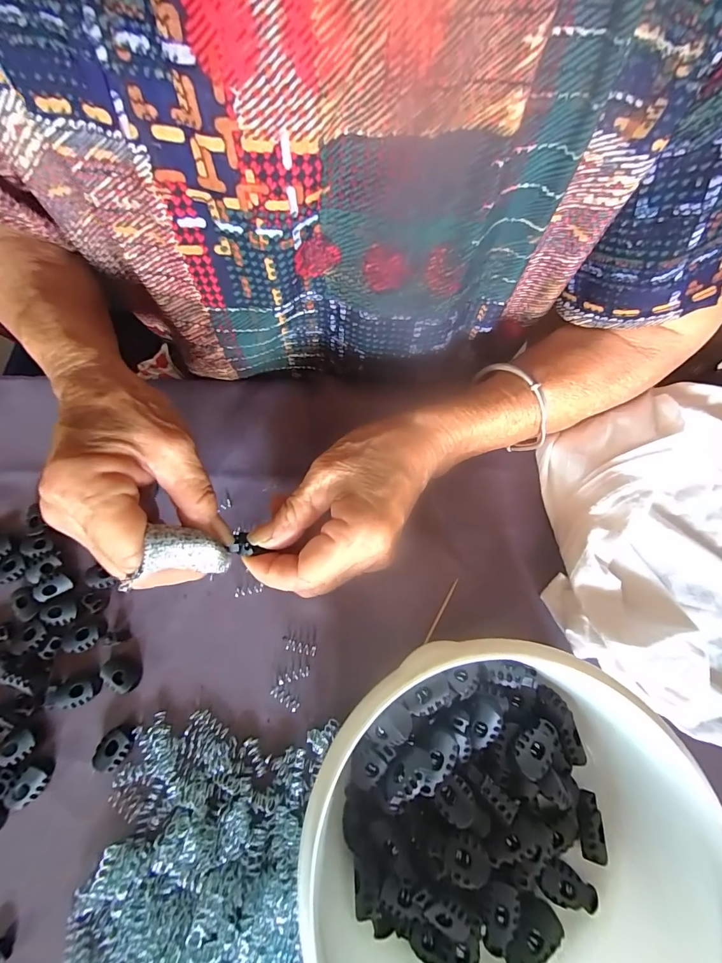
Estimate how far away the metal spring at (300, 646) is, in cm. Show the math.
Edge pixels: (283, 641), (316, 650)
Real size ≈ 2.1 cm
Apparent size = √((316 − 283)² + (650 − 641)²) = 34 px
Focal length ≈ 390 px
Distance = focal length × real size / apparent size = 390 × 2.1 / 34 = 24.1 cm
